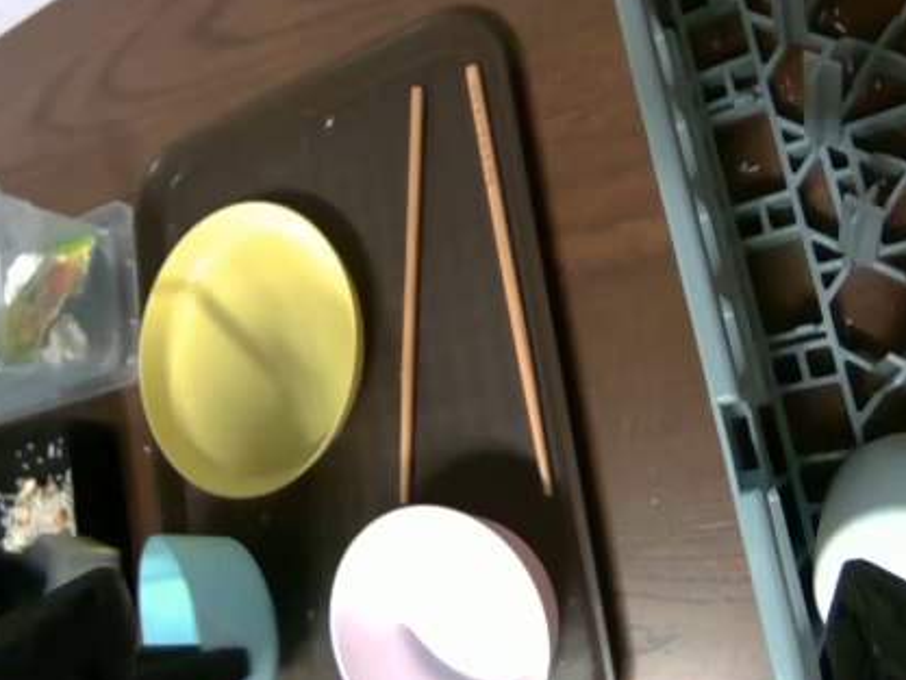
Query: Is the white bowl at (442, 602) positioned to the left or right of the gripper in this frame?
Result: Left.
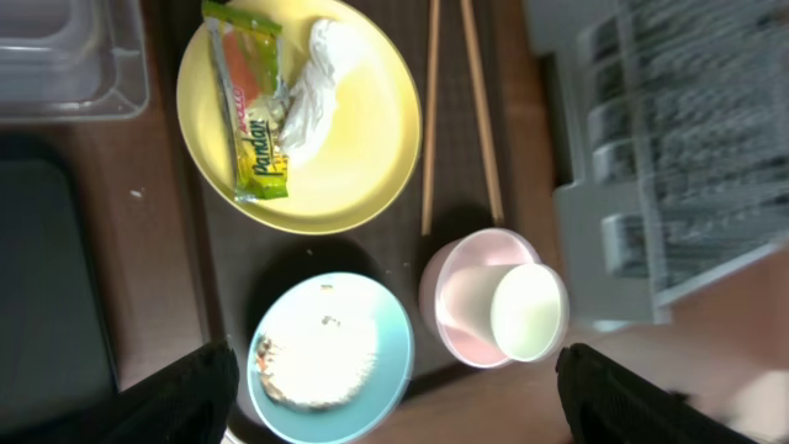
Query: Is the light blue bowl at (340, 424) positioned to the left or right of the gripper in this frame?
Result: Left.
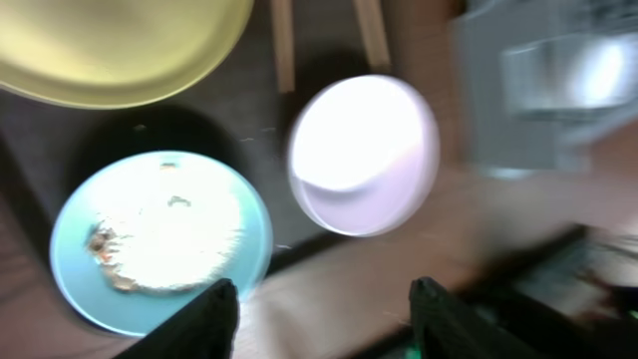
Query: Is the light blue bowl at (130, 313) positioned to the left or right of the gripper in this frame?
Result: Left.
